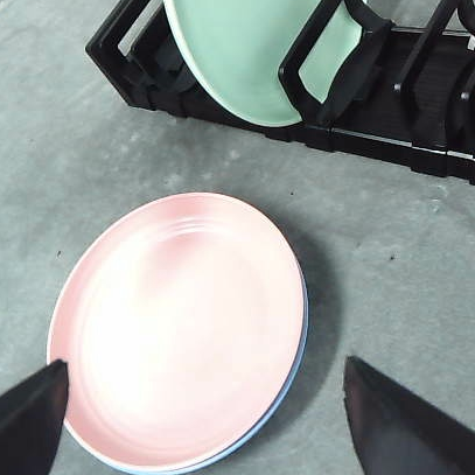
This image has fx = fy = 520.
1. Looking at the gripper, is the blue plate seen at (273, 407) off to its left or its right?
right
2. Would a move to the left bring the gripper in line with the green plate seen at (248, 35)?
No.
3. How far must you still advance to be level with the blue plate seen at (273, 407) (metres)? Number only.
0.155
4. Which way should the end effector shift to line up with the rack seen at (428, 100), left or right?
right
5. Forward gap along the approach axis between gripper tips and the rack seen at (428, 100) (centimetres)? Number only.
28.5
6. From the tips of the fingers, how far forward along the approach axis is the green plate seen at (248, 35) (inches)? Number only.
12.5
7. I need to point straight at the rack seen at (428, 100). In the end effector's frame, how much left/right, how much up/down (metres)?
right: 0.160; up: 0.034
